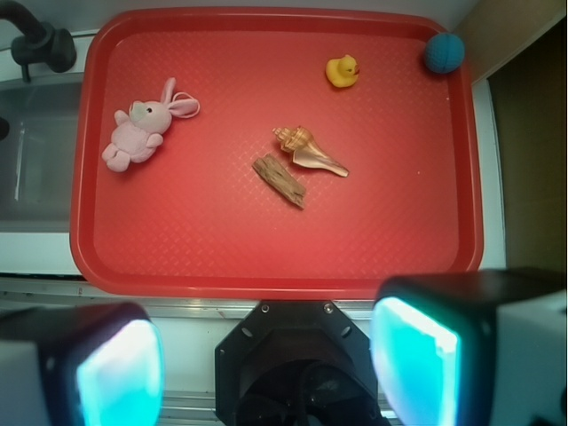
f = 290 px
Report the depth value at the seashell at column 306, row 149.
27.1 centimeters

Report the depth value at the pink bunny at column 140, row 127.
26.6 centimeters

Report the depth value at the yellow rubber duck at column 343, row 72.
28.7 centimeters

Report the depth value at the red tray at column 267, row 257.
28.6 centimeters

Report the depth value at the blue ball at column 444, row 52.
28.4 centimeters

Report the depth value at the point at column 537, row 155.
25.8 centimeters

